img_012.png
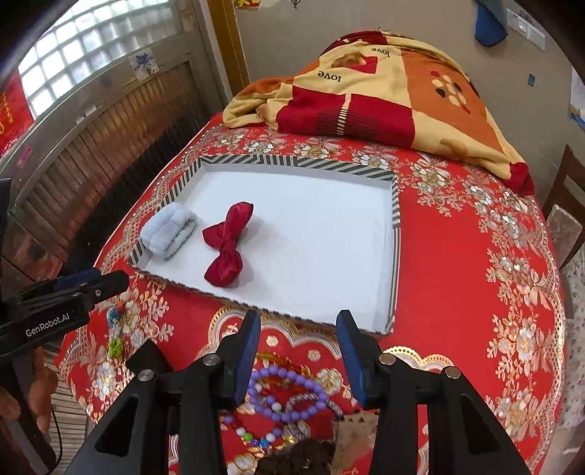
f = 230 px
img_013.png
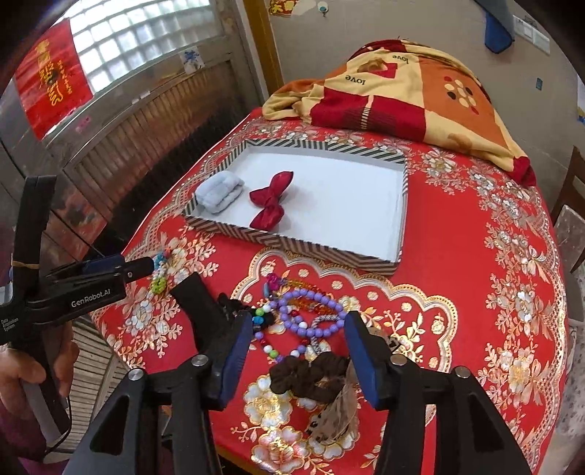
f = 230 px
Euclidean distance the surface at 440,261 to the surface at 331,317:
173 mm
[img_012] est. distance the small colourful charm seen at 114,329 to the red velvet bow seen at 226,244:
207 mm
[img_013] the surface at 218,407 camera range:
60 mm
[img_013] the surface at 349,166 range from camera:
383 mm
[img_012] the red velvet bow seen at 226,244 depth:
259 mm
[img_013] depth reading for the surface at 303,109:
482 mm
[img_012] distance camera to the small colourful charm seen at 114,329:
231 mm
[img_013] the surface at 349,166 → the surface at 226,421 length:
440 mm
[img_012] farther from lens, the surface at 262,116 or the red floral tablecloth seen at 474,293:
the surface at 262,116
